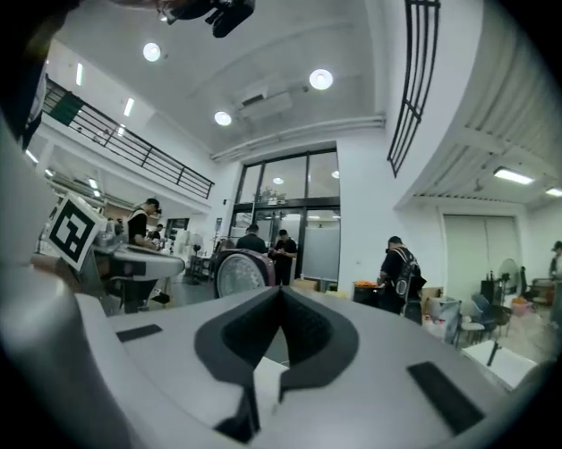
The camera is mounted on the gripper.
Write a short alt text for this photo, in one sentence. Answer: Fisheye view past a gripper into a bright, white-walled room with several people in dark clothes.
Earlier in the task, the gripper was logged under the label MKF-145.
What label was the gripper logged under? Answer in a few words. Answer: MKF-145
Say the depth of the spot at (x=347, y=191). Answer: I'd say 2.94 m.
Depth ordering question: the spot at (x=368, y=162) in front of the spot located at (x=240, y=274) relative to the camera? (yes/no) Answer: no
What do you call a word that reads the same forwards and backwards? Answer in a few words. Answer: A palindrome
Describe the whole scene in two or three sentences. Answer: A wide fisheye view looks out over a pale gripper with dark pads into a tall white room with round ceiling lights and railings on an upper level. Several people in dark clothes stand around, some near a tall dark-framed window and door. A black-and-white square marker is on the left, and chairs and a fan are on the right.
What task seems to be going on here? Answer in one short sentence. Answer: The gripper doesn't seem to be handling anything yet, while people stand and work around the room.
